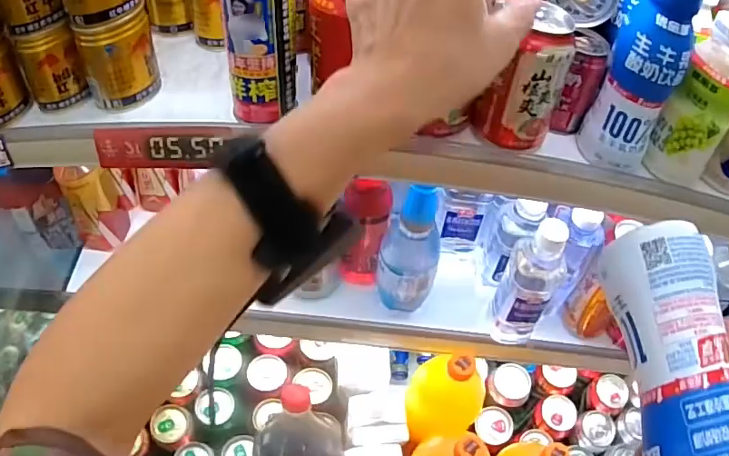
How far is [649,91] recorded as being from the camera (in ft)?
1.211

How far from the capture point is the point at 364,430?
0.614 m

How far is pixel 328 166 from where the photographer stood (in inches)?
9.60

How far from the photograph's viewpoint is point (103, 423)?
0.709 ft

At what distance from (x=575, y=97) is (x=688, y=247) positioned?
235 mm

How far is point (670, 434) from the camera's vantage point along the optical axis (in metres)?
0.201

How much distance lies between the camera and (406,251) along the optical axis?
1.941 feet

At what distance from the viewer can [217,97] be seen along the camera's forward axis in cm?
46.9

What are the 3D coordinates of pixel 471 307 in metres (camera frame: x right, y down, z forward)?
(0.129, 0.094, 0.661)

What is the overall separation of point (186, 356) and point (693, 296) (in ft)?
0.754

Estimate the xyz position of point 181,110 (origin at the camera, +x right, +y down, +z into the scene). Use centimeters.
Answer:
(-15.6, -10.7, 46.0)

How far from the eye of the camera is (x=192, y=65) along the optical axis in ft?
1.645

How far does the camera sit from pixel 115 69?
0.428 m

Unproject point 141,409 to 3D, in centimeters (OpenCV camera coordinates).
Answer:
(-10.2, 7.9, 22.8)
